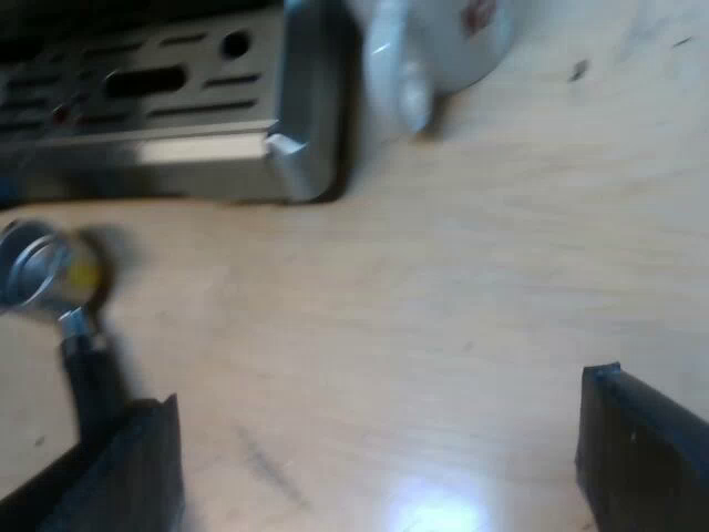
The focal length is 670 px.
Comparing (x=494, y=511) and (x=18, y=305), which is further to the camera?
(x=18, y=305)

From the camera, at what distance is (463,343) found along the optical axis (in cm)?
34.1

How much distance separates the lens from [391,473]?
1.084 feet

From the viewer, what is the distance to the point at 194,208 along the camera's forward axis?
419 millimetres

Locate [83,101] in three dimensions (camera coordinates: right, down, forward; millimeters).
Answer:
(-163, -103, 395)

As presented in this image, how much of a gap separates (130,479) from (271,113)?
28.3 centimetres

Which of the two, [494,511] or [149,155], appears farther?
[149,155]

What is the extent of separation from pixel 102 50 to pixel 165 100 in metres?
0.066

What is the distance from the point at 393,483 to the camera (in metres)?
0.329

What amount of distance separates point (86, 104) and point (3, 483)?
22.5 cm

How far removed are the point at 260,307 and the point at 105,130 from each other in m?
0.132

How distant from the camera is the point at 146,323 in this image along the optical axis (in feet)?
1.319

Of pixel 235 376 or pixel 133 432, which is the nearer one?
pixel 133 432

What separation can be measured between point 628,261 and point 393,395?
0.132m

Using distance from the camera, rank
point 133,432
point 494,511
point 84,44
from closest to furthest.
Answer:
point 133,432 < point 494,511 < point 84,44

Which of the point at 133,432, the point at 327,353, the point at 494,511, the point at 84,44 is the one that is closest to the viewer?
the point at 133,432

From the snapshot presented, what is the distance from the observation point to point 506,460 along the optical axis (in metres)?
0.316

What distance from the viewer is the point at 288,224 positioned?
1.295ft

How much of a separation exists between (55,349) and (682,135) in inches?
14.70

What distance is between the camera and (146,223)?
42.6 cm

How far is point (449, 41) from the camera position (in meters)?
0.348

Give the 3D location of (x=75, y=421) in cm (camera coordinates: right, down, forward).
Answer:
(-16.6, 8.3, 39.4)

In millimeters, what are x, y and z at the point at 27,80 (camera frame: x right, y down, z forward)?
(-206, -121, 416)
